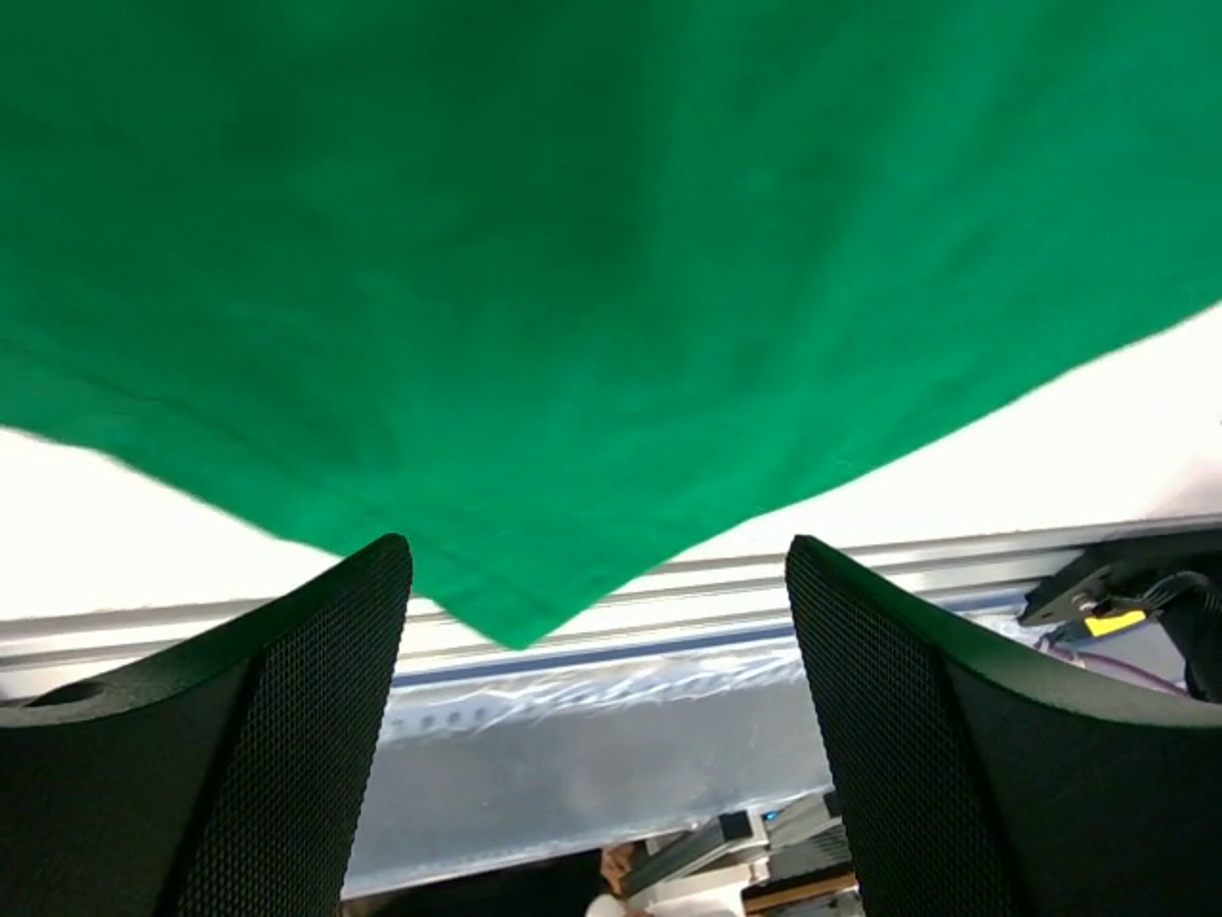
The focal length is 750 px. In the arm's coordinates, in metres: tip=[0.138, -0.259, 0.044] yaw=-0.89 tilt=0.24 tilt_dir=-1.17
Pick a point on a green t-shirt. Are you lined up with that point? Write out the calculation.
Green t-shirt: pixel (541, 287)
Spot straight below the gripper: (563, 426)
Gap right in the image ≈ -0.002 m
Gap up in the image ≈ 0.042 m
Image right, in the arm's axes = (cos(yaw), sin(yaw)) = (cos(-0.89), sin(-0.89)) = (0.629, -0.777)
Image up, in the arm's axes = (-sin(yaw), cos(yaw)) = (0.777, 0.629)
Move = gap right × image right + gap up × image up = -0.002 × (0.629, -0.777) + 0.042 × (0.777, 0.629) = (0.031, 0.028) m
Goal = tip + move = (0.138, -0.259) + (0.031, 0.028) = (0.169, -0.231) m
Length of the move = √(0.031² + 0.028²) = 0.042 m
Lined up (within 0.02 m)? 0.042 ≥ 0.02, so no
